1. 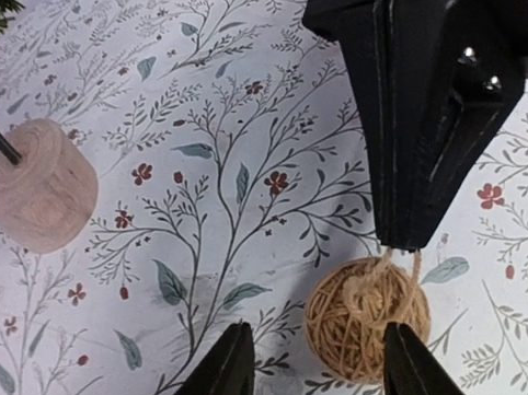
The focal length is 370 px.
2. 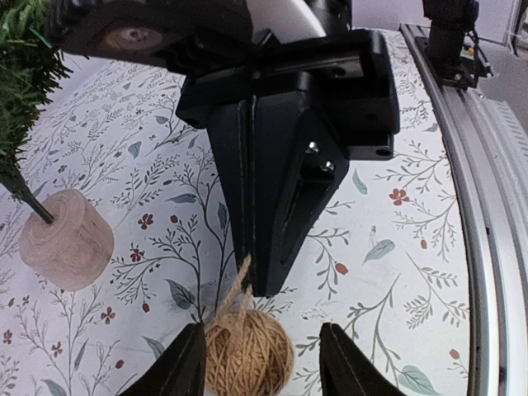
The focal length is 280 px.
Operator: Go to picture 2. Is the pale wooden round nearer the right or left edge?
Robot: left
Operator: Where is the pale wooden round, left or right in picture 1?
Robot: left
